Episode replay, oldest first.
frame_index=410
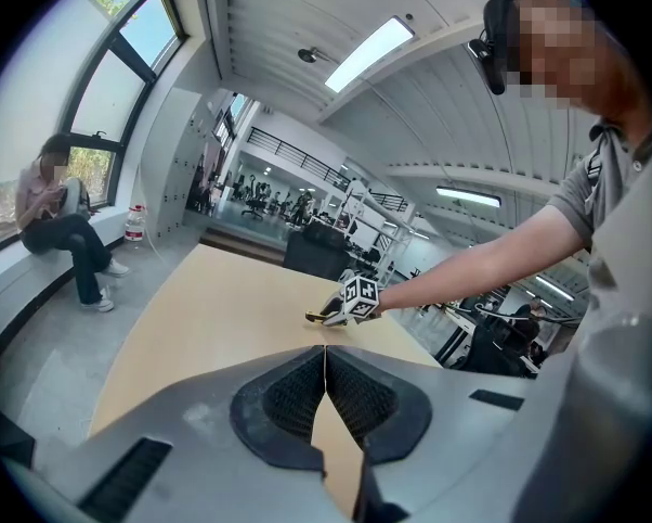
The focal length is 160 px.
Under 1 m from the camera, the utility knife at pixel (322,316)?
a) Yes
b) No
a

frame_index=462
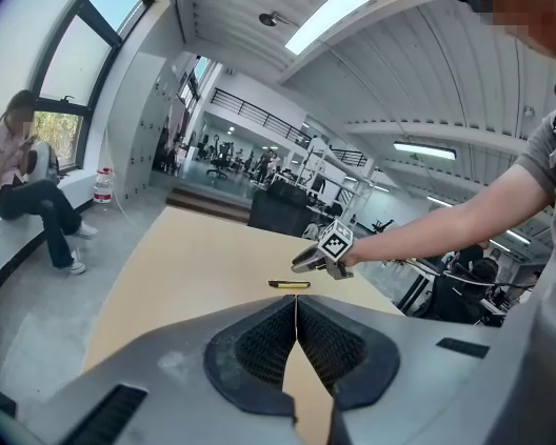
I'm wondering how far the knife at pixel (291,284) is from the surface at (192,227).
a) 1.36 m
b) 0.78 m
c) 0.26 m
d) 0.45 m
d

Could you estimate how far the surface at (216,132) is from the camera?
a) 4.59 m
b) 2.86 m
a

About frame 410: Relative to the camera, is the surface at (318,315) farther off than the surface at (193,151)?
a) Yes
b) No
b

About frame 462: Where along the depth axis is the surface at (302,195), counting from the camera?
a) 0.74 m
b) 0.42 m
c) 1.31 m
c

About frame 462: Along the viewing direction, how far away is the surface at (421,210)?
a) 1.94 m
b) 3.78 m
b

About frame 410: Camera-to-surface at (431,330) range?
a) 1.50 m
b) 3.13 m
b

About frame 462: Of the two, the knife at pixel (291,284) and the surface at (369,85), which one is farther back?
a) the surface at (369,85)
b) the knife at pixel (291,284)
a

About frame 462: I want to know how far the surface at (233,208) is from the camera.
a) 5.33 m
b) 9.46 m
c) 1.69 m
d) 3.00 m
d

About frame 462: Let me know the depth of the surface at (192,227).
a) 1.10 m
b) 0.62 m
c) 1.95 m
b

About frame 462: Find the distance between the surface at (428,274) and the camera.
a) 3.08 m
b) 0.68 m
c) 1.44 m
c

